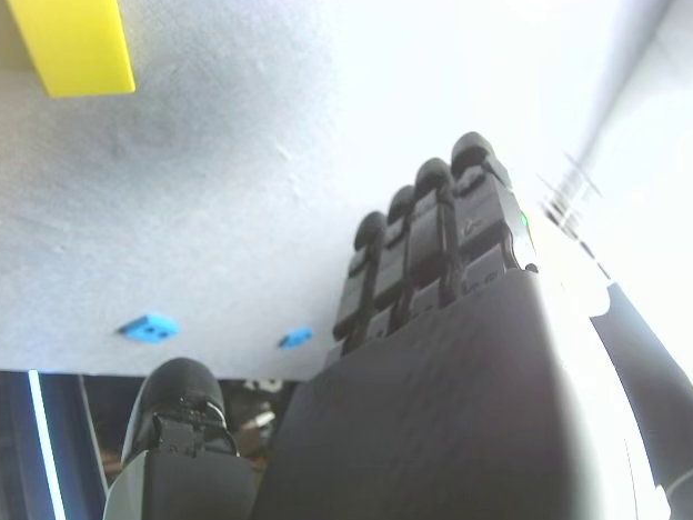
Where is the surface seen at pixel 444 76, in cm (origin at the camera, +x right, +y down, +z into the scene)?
(6.7, -12.5, 25.2)

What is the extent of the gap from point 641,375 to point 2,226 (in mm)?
785

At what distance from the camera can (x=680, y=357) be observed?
52.2 centimetres

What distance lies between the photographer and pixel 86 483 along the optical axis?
49.0 cm

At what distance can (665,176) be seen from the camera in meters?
0.402

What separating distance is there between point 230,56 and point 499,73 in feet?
0.662

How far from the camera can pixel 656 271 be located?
0.499m

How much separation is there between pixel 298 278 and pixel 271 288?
1.17 inches

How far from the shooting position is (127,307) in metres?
0.302

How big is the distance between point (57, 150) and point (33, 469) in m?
0.489

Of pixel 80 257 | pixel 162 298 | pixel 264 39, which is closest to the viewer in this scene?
pixel 264 39

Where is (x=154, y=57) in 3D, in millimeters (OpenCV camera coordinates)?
(-80, -85, 162)

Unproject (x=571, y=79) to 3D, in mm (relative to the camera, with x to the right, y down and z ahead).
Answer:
(209, -168, 332)

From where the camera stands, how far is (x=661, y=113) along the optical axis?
36.3 cm

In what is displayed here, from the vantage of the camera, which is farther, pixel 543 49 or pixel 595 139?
pixel 595 139

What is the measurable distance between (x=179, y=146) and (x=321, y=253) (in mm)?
191

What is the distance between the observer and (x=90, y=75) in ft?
0.465

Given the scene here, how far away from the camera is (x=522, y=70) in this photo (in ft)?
0.943

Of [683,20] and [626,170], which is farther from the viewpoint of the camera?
[626,170]

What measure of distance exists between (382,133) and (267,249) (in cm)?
13.7

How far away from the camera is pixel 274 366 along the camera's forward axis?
0.650 metres

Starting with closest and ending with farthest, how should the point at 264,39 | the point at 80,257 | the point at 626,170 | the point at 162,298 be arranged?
the point at 264,39 → the point at 80,257 → the point at 162,298 → the point at 626,170
